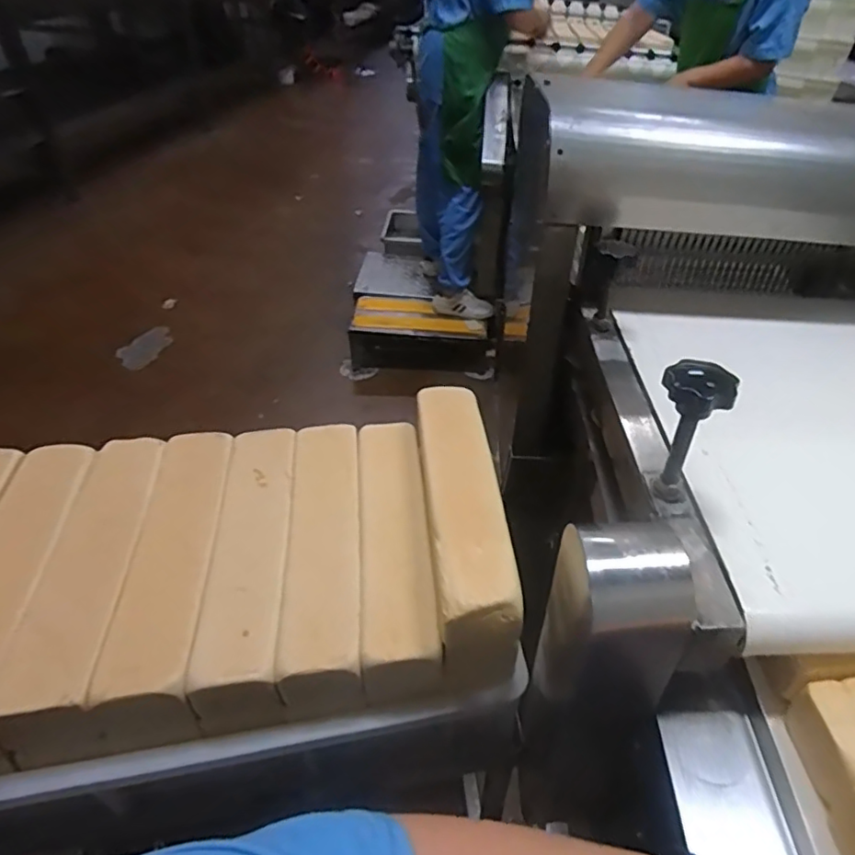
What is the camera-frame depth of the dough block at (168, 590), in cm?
63.9
